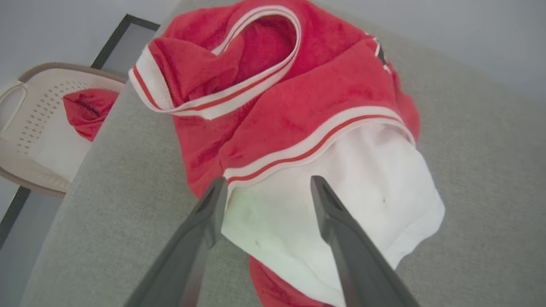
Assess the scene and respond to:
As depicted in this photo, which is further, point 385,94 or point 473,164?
point 473,164

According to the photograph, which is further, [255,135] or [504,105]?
[504,105]

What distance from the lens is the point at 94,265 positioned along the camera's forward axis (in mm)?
157

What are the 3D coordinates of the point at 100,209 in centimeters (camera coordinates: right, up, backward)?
(-14.3, -5.2, -16.8)

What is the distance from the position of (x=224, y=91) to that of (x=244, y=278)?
0.138 metres

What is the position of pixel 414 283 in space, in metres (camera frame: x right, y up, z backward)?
(0.112, -0.108, -0.159)

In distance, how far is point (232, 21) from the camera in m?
0.152

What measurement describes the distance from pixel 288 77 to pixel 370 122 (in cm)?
6.9

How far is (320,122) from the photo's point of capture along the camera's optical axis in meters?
0.113

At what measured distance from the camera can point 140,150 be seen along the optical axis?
0.592 feet

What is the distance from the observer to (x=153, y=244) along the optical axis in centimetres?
16.0

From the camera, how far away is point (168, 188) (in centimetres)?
17.1

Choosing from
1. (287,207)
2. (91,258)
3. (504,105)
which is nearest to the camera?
(287,207)

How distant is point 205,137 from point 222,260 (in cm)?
9.5

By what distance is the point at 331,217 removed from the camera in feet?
0.231

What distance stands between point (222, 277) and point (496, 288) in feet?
0.757

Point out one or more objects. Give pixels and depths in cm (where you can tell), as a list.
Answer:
- garment [298,106]: 13.1 cm
- cream perforated basket [26,128]

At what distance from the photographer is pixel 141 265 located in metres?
0.157
